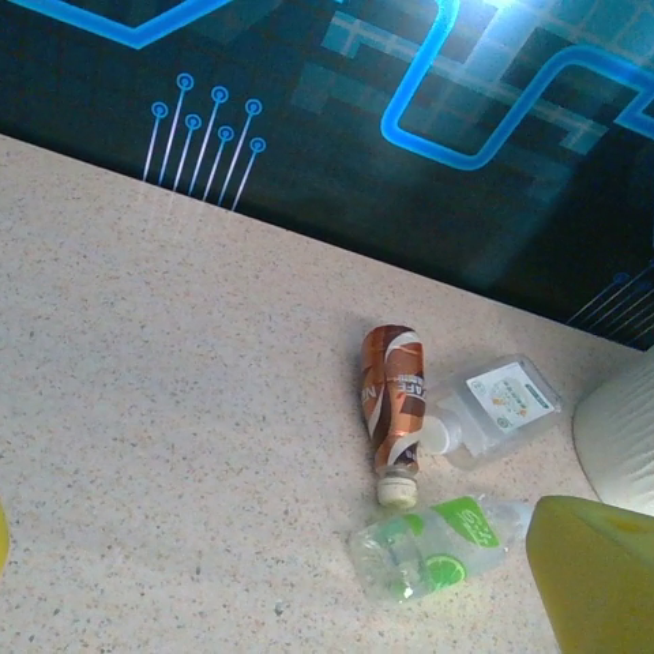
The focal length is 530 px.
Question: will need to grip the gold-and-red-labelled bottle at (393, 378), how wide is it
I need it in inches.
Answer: 2.0 in

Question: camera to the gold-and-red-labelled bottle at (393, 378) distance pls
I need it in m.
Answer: 0.478 m

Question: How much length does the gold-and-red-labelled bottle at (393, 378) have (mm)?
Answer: 163 mm

